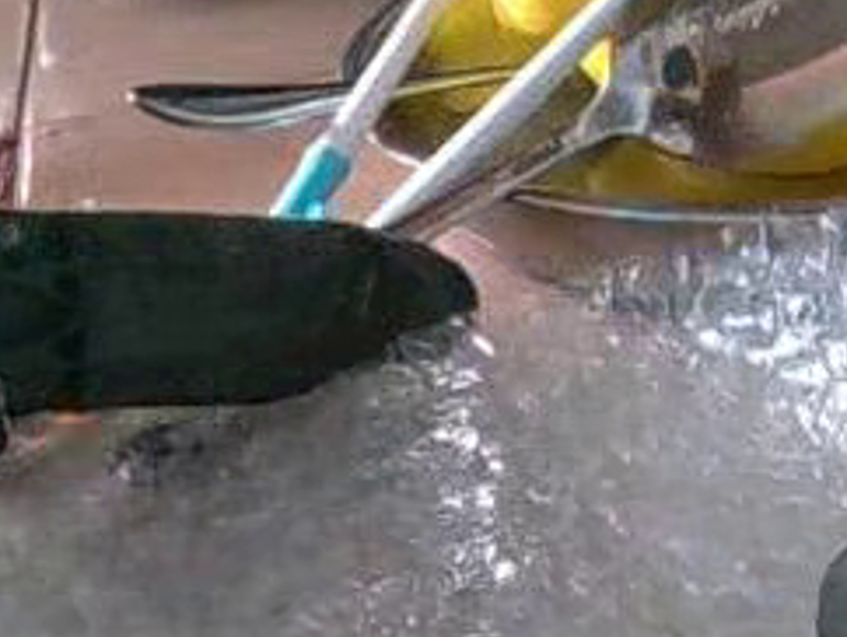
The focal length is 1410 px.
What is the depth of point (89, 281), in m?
0.21
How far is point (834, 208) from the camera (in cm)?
22.1
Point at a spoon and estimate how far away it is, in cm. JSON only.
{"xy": [789, 12], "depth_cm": 22.8}
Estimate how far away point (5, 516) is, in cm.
21.3
